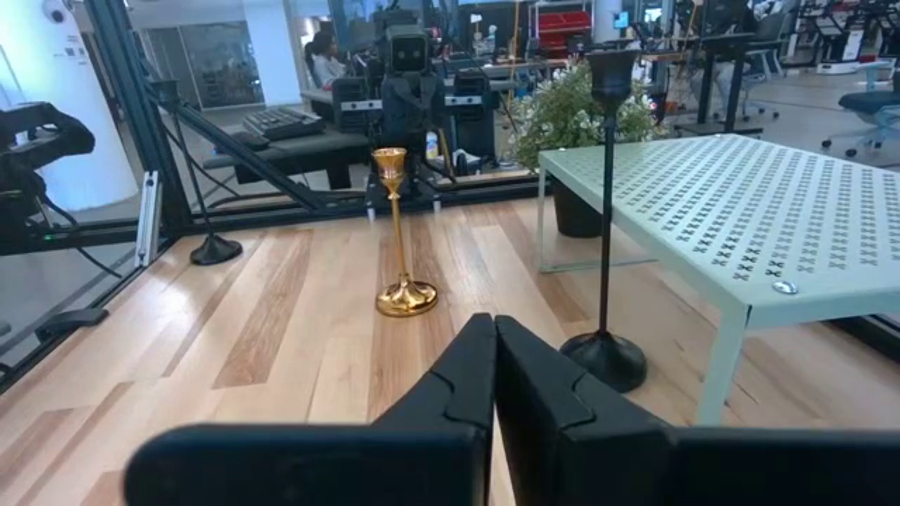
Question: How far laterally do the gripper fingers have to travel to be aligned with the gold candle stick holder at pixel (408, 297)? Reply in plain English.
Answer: The sideways correction needed to align the end effector with the gold candle stick holder at pixel (408, 297) is 2.1 in left.

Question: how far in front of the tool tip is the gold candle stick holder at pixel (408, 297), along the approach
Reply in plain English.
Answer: The remaining forward travel before the fingers are even with the gold candle stick holder at pixel (408, 297) is 13.0 in.

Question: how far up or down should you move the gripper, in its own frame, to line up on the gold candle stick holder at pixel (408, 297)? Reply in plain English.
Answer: The TCP, moving up or down in the end effector's frame to center on the gold candle stick holder at pixel (408, 297), needs to go 5.9 in down.

